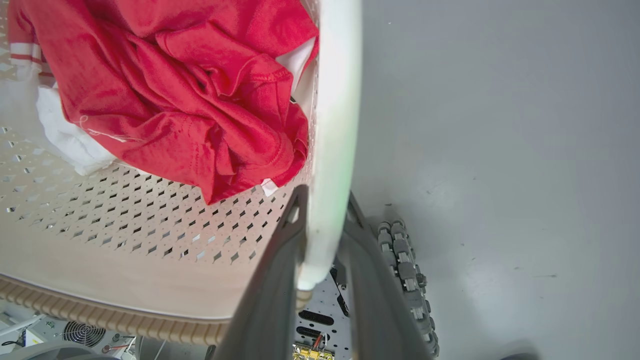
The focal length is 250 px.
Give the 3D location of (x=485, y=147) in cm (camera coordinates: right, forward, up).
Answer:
(17.8, 25.8, 3.2)

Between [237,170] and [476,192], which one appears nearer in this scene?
[237,170]

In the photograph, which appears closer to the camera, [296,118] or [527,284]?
[296,118]

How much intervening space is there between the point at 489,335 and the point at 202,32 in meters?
0.513

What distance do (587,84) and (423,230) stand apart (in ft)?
0.715

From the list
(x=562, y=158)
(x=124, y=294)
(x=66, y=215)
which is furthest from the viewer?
(x=562, y=158)

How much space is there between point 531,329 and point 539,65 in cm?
35.9

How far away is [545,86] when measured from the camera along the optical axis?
227 millimetres

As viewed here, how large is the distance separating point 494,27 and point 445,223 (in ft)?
0.693

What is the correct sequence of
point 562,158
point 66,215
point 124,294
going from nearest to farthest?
point 124,294 → point 66,215 → point 562,158

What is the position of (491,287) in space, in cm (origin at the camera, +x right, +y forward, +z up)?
(23.3, 32.3, -14.8)

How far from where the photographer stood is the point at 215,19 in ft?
0.537

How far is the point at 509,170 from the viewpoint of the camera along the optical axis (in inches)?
10.32

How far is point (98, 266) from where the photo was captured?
0.163m

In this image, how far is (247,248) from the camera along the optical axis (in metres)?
0.186

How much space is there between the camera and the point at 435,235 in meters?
0.310

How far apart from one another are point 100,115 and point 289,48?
0.485 ft

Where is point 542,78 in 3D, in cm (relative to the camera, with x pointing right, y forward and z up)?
(21.3, 22.5, 9.4)

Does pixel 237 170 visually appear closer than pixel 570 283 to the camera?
Yes

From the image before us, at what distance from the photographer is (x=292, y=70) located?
0.181 meters

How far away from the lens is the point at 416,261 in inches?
13.03

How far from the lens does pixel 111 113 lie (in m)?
0.180

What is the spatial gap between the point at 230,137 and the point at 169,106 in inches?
2.04
